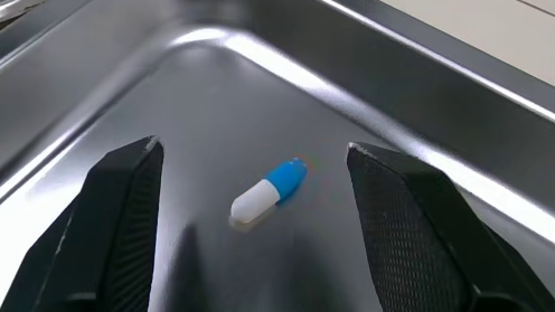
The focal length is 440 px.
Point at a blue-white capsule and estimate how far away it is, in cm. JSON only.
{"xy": [284, 179], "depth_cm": 12.7}
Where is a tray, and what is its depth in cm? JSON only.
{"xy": [217, 47], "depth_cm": 15.7}
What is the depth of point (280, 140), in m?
0.140
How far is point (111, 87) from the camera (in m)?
0.144
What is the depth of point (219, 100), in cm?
14.9
